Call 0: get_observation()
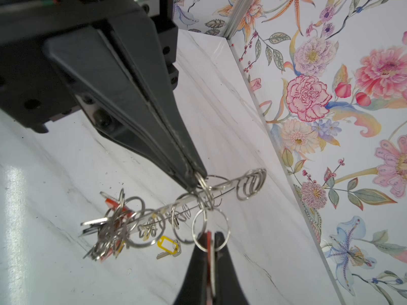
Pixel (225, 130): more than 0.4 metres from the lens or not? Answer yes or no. Yes
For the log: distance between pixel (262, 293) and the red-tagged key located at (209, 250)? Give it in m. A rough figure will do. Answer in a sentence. A string stretched from pixel (262, 293) to the red-tagged key located at (209, 250) would measure 0.48 metres.
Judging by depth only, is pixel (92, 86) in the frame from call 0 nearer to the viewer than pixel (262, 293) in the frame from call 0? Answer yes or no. Yes
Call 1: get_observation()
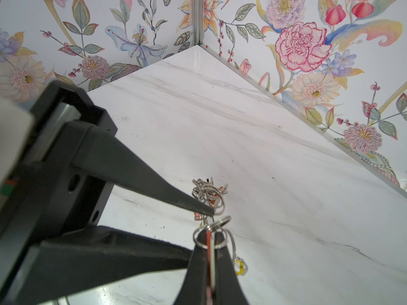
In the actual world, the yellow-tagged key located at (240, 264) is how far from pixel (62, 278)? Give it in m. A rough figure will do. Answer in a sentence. The direct distance between the yellow-tagged key located at (240, 264) and pixel (62, 278) works out to 0.36 metres.
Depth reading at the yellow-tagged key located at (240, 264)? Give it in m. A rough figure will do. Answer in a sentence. The yellow-tagged key located at (240, 264) lies at roughly 0.36 metres from the camera.
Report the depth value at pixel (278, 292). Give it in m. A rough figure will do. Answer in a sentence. The distance from the camera to pixel (278, 292) comes out to 0.34 metres.
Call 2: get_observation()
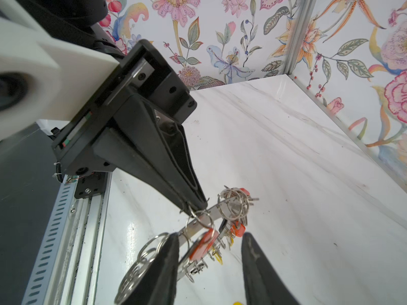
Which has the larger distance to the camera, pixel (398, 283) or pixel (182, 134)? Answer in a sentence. Of pixel (398, 283) and pixel (182, 134), the one sitting further away is pixel (398, 283).
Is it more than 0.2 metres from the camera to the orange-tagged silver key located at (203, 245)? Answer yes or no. No
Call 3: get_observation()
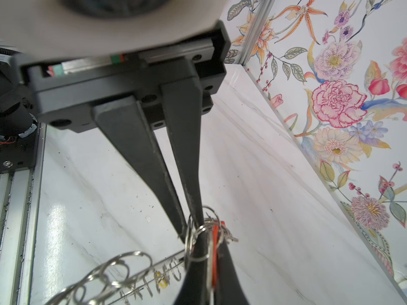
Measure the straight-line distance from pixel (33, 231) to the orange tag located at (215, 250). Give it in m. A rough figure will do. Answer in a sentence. Between pixel (33, 231) and the orange tag located at (215, 250), the distance is 0.39 metres.
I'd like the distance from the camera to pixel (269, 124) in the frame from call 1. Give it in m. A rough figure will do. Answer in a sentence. The camera sees pixel (269, 124) in the frame from call 1 at a depth of 0.54 metres.
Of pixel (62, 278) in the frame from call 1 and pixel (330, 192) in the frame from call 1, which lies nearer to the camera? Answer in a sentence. Between pixel (62, 278) in the frame from call 1 and pixel (330, 192) in the frame from call 1, the lens is nearest to pixel (62, 278) in the frame from call 1.
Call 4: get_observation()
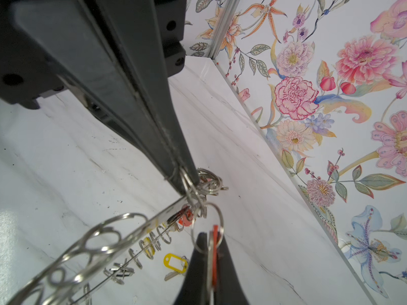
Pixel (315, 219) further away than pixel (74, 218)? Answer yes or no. Yes
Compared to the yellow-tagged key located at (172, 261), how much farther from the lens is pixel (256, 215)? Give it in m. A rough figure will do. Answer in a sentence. Pixel (256, 215) sits deeper in the scene than the yellow-tagged key located at (172, 261), by 0.12 metres.
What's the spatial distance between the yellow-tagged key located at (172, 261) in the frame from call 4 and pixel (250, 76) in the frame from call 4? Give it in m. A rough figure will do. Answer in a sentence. As the crow flies, the yellow-tagged key located at (172, 261) in the frame from call 4 to pixel (250, 76) in the frame from call 4 is 0.67 metres.
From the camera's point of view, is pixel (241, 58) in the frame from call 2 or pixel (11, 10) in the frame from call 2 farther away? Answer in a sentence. Of pixel (11, 10) in the frame from call 2 and pixel (241, 58) in the frame from call 2, the more distant from the viewpoint is pixel (241, 58) in the frame from call 2.
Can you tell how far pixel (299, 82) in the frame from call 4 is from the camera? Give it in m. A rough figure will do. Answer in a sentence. Seen from the camera, pixel (299, 82) in the frame from call 4 lies at a depth of 0.55 metres.
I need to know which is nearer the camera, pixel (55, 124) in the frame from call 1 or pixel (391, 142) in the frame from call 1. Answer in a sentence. In the comparison between pixel (55, 124) in the frame from call 1 and pixel (391, 142) in the frame from call 1, the closer to the camera is pixel (55, 124) in the frame from call 1.
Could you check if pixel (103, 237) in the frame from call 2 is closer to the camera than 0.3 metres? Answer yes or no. No
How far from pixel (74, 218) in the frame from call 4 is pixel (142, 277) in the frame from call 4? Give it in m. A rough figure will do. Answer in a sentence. The distance from pixel (142, 277) in the frame from call 4 to pixel (74, 218) in the frame from call 4 is 0.16 metres.
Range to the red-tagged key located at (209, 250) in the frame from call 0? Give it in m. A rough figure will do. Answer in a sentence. The red-tagged key located at (209, 250) in the frame from call 0 sits 0.08 metres from the camera.
